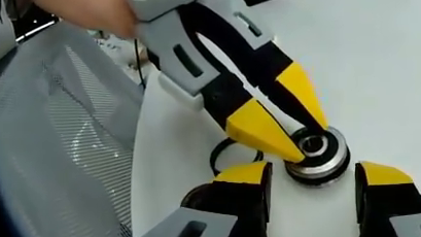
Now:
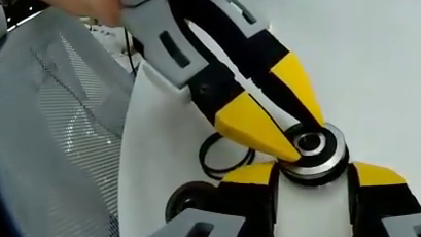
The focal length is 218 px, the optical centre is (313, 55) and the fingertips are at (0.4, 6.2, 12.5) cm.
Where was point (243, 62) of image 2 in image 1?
[250, 71]
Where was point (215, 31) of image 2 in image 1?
[224, 43]
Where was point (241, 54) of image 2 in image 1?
[248, 64]
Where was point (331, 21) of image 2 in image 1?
[333, 30]
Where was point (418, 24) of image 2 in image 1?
[418, 29]
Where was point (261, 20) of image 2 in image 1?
[267, 32]
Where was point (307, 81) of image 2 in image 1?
[310, 89]
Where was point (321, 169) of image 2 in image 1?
[323, 169]
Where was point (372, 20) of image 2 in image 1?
[372, 27]
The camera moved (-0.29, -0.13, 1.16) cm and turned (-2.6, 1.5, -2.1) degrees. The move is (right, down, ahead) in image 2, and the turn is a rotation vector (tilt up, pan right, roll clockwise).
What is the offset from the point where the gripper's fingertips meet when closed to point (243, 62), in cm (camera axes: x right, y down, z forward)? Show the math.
Match in image 1: (250, 71)
Lens distortion: small
Without the rotation = (250, 71) rotated by (2.6, -1.5, 2.1) degrees = (244, 59)
Shift in y = 59 - 62 = -3 px, too small to triangulate
Depth by eye ≈ 13.4 cm
Right of the camera ≈ -4.5 cm
Down from the camera ≈ 0.4 cm
Offset = (right, down, depth) - fingertips = (-4.5, 0.4, 13.4) - (0.4, 6.2, 12.5) = (-4.9, -5.8, 0.9) cm
Between the fingers? no
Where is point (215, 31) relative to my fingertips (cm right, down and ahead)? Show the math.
Match in image 1: (224, 43)
Lens distortion: small
Without the rotation = (224, 43) rotated by (2.6, -1.5, 2.1) degrees = (218, 29)
Shift in x = 218 - 215 = 3 px, too small to triangulate
Depth by eye ≈ 13.7 cm
Right of the camera ≈ -6.6 cm
Down from the camera ≈ -1.6 cm
Offset = (right, down, depth) - fingertips = (-6.6, -1.6, 13.7) - (0.4, 6.2, 12.5) = (-7.0, -7.8, 1.2) cm
Between the fingers? no
